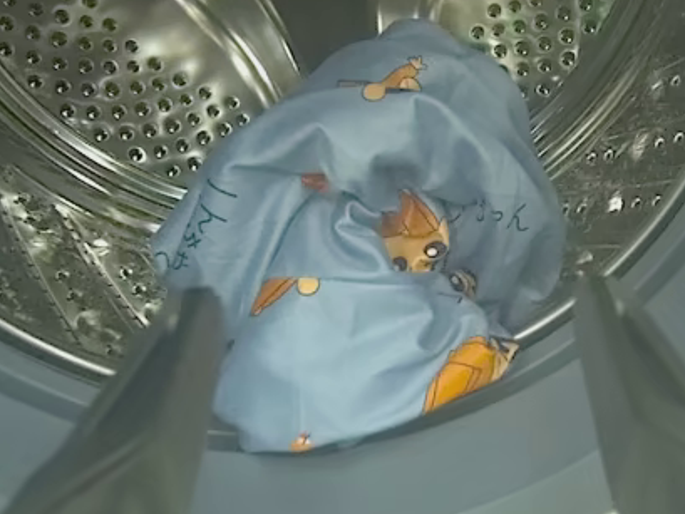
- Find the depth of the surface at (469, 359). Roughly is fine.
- Close to 28 centimetres.
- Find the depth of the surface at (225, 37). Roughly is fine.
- Close to 53 centimetres.
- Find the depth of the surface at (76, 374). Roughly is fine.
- Close to 31 centimetres.
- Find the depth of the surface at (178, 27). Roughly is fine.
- Close to 53 centimetres.
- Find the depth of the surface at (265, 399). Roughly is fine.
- Close to 29 centimetres.
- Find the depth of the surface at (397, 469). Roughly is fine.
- Close to 28 centimetres.
